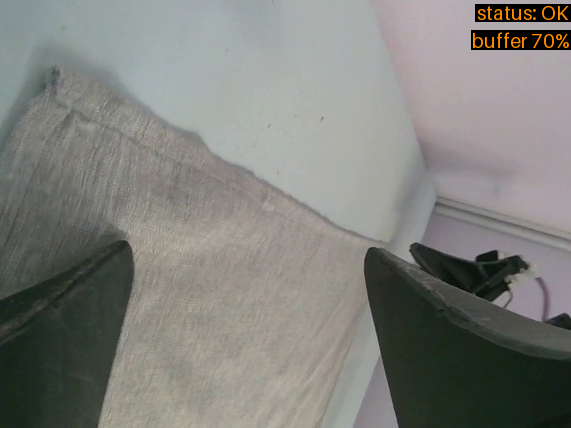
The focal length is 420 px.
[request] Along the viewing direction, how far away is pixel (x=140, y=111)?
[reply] Approximately 134 millimetres
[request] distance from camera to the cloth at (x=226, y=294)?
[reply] Approximately 222 millimetres
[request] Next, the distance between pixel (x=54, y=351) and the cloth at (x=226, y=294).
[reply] Approximately 135 millimetres
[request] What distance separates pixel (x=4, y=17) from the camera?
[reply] Approximately 91 millimetres
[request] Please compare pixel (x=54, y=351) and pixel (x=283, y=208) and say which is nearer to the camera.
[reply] Pixel (x=54, y=351)
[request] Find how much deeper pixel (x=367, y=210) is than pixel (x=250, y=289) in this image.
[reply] Approximately 154 millimetres
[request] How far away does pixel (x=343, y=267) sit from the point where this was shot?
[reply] Approximately 389 millimetres
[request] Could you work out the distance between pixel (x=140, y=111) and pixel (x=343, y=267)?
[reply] Approximately 285 millimetres
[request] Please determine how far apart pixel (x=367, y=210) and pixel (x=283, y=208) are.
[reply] Approximately 169 millimetres
